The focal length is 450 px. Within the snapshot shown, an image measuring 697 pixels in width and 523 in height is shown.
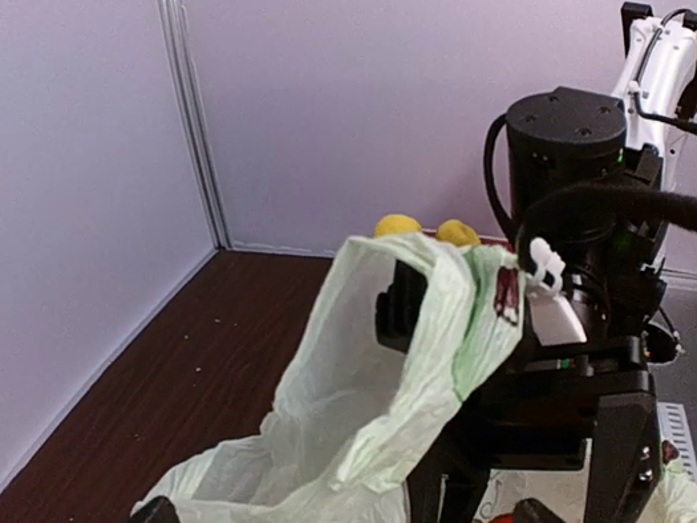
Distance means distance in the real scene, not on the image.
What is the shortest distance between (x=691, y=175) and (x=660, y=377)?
0.359m

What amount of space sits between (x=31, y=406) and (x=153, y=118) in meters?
0.527

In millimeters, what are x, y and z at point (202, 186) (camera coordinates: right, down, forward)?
(-301, -158, 888)

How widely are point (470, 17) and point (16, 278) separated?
0.757 meters

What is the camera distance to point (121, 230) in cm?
68.2

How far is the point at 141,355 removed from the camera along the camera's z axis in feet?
2.114

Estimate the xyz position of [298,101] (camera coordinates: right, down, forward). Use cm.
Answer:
(-8.8, -28.6, 76.1)

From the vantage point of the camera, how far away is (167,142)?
77.8cm

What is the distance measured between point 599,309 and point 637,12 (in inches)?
12.38

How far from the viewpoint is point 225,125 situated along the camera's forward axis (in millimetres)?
826

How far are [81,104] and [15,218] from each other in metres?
0.206

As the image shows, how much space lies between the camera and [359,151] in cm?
78.2

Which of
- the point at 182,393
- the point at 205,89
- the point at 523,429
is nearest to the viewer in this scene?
the point at 523,429

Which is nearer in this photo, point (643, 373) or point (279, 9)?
point (643, 373)

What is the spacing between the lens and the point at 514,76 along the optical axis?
634mm

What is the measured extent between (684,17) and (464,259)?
15.14 inches

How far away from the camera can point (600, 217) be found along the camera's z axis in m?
0.178

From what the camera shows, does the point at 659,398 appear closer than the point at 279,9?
Yes

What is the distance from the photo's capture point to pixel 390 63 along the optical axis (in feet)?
2.236

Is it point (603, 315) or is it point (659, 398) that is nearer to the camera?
point (603, 315)

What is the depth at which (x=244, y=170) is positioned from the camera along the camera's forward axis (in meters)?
0.869

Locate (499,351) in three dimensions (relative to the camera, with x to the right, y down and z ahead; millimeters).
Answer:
(39, 23, 109)

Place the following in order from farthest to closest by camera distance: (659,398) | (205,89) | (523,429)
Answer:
1. (205,89)
2. (659,398)
3. (523,429)
